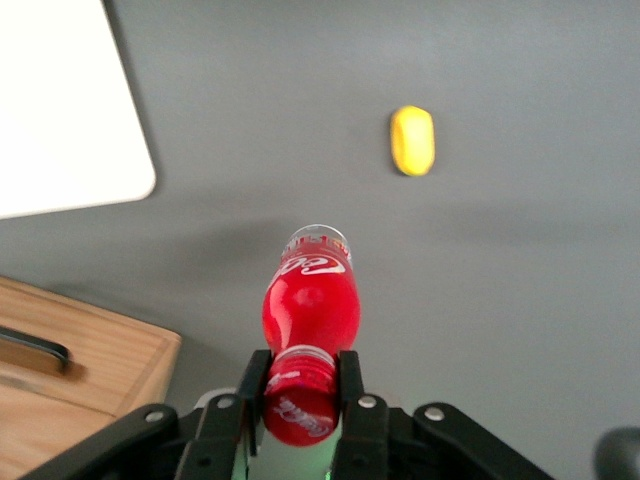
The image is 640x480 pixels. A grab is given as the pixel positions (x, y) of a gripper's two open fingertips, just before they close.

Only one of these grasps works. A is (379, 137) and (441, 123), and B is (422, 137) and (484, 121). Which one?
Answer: A

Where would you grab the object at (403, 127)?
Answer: [[386, 143], [434, 136]]

